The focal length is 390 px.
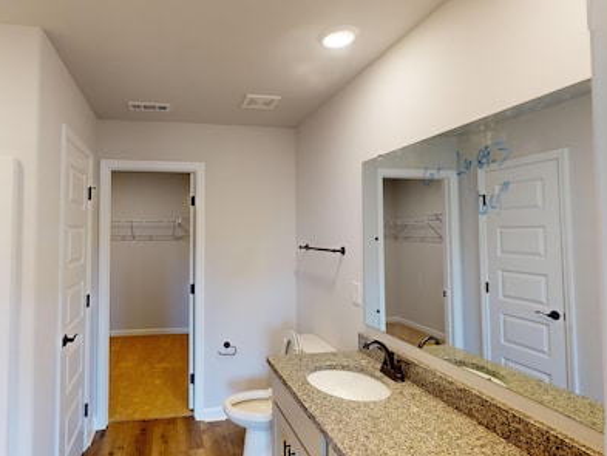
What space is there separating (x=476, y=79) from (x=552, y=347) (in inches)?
34.9

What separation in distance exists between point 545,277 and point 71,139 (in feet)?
7.23

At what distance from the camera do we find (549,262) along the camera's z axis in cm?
130

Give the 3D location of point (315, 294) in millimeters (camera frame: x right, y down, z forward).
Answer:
(55, 470, 2864)

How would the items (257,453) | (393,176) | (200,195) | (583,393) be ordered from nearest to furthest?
(583,393) → (393,176) → (257,453) → (200,195)

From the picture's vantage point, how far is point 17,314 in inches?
56.3

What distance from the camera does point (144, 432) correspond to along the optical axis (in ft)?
8.97

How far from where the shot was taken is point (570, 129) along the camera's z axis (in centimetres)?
121

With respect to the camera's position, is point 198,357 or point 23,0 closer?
point 23,0

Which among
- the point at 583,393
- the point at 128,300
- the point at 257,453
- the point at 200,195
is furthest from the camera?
the point at 128,300

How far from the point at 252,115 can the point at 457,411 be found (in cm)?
221

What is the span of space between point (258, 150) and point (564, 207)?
7.55 feet

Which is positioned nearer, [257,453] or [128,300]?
[257,453]

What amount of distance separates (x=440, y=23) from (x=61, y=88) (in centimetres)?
177

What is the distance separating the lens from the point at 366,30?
1.78 meters

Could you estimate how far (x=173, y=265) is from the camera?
5198 mm

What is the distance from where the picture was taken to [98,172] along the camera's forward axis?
8.82 ft

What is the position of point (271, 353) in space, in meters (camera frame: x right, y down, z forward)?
(-0.30, 1.01, 3.21)

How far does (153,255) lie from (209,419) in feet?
8.92

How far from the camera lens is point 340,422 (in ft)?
4.35

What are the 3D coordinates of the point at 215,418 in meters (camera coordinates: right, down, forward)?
(-0.71, 1.48, 3.03)

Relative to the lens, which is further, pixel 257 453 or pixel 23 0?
pixel 257 453

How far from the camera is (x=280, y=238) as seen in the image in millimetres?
3248
